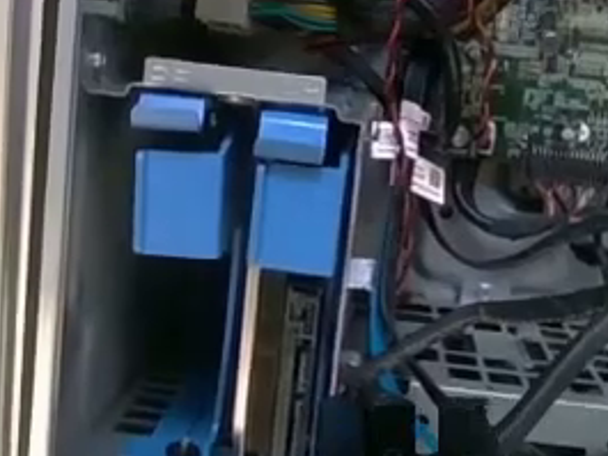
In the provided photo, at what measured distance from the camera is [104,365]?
0.280 meters

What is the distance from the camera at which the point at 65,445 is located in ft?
0.810

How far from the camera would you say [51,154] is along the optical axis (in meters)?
0.210

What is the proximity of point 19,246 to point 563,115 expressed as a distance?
0.767ft

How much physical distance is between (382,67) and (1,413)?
0.780 feet

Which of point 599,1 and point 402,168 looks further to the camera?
point 599,1

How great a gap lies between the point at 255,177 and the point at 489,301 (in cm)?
16.8

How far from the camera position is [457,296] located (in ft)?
1.220

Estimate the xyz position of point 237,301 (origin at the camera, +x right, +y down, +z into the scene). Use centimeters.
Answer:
(-1.8, 1.9, 24.6)

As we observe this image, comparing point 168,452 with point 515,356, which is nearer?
point 168,452

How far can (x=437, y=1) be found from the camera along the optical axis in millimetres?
285

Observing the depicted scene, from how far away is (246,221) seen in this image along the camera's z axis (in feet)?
0.779

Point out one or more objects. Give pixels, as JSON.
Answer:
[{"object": "small black plug", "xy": [391, 450]}]

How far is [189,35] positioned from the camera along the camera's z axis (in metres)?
0.250

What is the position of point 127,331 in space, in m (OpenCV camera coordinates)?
(-0.057, 0.033, 0.301)

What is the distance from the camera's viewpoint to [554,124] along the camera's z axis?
344 millimetres

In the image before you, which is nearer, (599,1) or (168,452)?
(168,452)

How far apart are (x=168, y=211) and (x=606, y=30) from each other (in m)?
0.197
